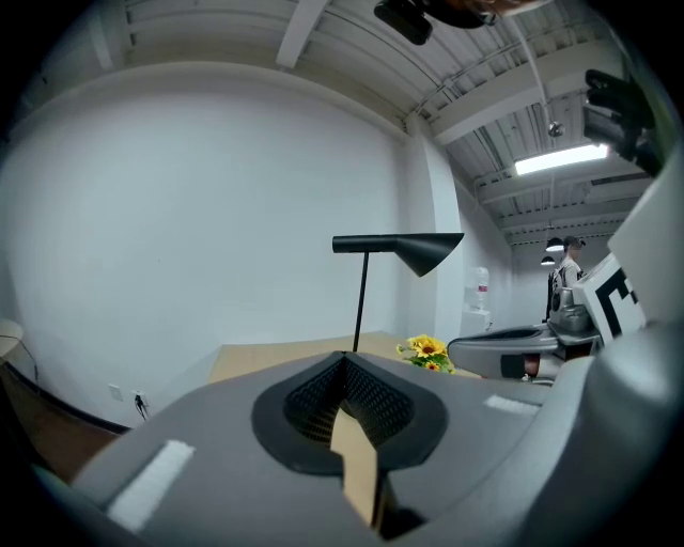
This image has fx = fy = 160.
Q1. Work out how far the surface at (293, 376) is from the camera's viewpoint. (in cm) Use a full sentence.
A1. From the lens, the surface at (293, 376) is about 6.8cm away.

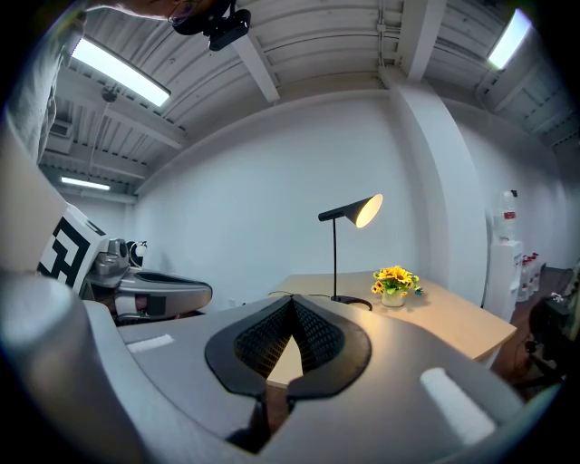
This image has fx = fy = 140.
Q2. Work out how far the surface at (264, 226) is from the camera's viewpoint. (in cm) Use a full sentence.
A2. From the lens, the surface at (264, 226) is about 133.2cm away.

